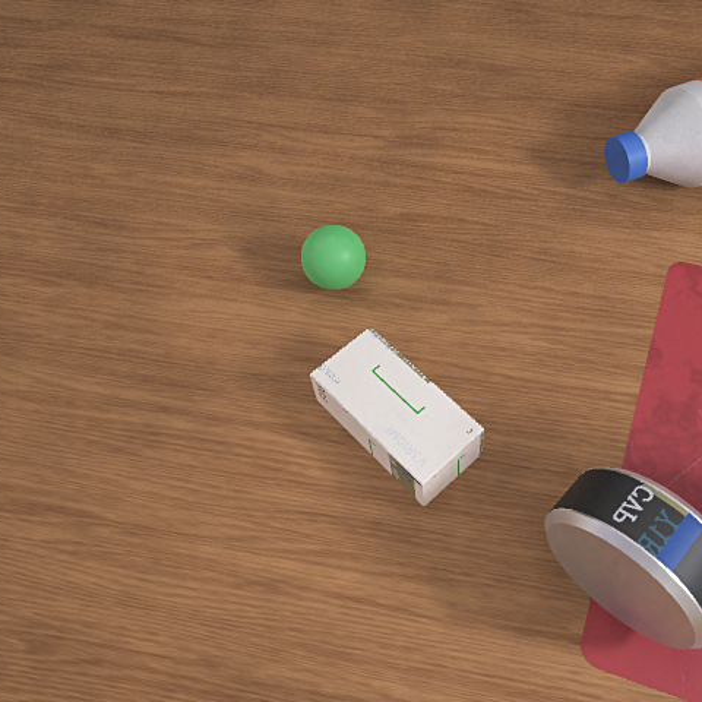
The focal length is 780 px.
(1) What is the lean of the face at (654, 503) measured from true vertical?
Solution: 81°
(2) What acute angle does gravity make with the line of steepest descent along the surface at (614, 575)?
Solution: 0°
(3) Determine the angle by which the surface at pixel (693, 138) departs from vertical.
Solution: 38°
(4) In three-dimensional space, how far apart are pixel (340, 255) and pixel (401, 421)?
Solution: 0.115 m
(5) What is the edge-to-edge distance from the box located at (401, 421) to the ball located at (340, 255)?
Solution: 0.044 m
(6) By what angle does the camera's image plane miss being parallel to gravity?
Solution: 58°
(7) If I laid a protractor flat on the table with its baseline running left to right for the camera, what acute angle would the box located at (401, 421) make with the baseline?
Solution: 49°
